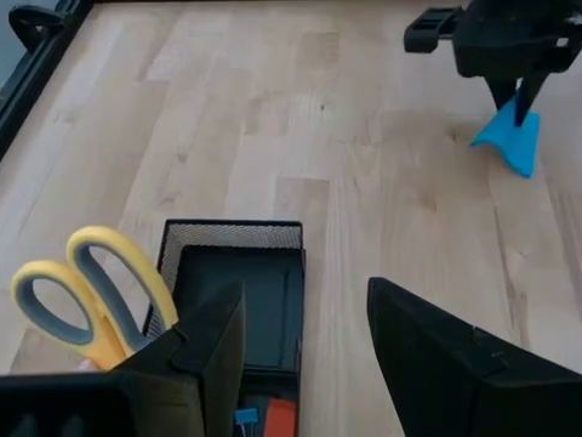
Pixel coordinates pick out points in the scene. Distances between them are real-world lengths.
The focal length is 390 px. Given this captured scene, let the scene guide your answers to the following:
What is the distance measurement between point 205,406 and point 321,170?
1.050ft

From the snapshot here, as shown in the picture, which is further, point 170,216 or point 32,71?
point 32,71

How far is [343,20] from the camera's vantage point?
0.48 m

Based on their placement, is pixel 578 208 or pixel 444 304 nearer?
pixel 444 304

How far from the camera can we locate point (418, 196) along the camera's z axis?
1.149 feet

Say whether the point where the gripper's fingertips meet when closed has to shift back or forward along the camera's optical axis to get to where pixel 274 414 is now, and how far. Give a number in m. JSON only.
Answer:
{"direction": "forward", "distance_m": 0.147}

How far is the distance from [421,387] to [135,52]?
0.51m

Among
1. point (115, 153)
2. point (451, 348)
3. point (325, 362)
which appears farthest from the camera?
point (115, 153)

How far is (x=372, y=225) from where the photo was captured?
33.9cm

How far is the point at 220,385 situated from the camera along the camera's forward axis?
0.07 metres

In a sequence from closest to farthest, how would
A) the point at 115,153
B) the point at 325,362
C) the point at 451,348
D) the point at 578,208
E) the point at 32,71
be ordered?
1. the point at 451,348
2. the point at 325,362
3. the point at 578,208
4. the point at 115,153
5. the point at 32,71

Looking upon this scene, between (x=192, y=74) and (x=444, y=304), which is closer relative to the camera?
(x=444, y=304)

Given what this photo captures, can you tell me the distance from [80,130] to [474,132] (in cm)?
40.4

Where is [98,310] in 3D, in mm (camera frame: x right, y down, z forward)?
(-86, 41, 170)

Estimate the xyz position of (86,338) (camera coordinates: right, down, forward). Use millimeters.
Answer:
(-95, 55, 176)

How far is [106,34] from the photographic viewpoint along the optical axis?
49.7cm

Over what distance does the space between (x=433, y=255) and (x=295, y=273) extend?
112 mm

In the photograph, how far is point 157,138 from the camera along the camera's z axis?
0.40 meters

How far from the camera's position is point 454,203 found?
0.34 m

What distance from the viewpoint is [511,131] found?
349 mm

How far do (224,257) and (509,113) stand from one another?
0.27 m

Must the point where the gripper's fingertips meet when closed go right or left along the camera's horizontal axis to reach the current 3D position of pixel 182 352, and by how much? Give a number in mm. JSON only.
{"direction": "left", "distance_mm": 22}

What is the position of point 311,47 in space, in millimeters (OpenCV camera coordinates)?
(23, -198, 459)

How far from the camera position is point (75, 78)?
457 mm

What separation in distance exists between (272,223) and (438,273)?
0.14m

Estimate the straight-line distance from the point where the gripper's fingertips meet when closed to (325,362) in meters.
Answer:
0.20

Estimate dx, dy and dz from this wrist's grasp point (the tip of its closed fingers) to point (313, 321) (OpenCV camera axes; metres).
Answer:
(0.012, 0.058, 0.190)
